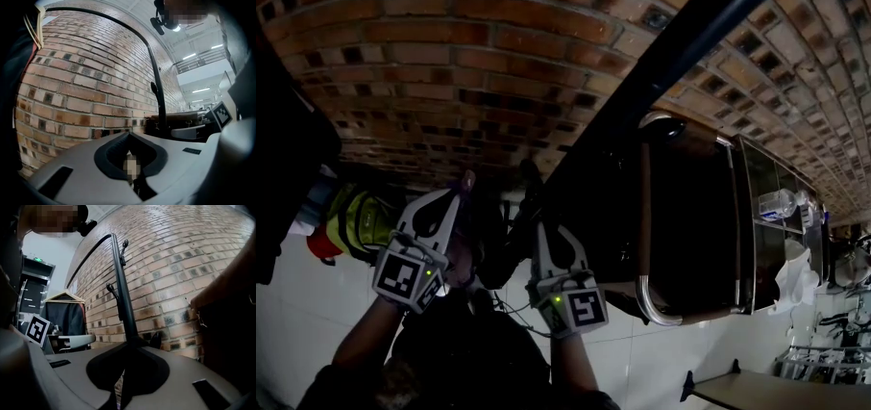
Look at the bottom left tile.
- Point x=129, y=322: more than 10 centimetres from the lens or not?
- Yes
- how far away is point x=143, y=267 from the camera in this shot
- 37.7 centimetres
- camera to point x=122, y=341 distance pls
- 40.9 centimetres
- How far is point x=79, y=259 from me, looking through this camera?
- 127.9 centimetres
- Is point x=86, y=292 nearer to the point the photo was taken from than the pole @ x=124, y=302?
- No
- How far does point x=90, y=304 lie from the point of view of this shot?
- 63.3 centimetres
